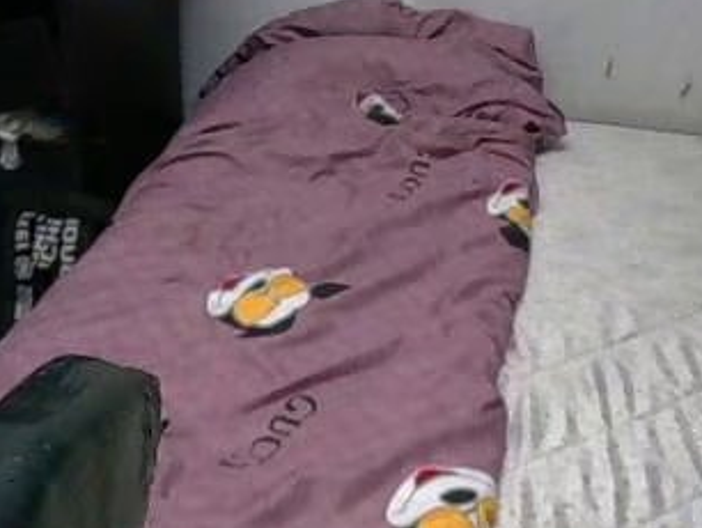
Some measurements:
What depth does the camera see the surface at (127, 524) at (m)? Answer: 0.094 meters
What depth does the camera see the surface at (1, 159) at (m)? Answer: 1.262 meters
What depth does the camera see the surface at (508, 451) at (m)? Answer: 0.705 meters
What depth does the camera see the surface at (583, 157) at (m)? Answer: 1.287 meters
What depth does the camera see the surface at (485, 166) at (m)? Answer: 1.128 meters
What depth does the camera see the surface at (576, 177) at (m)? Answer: 1.216 meters
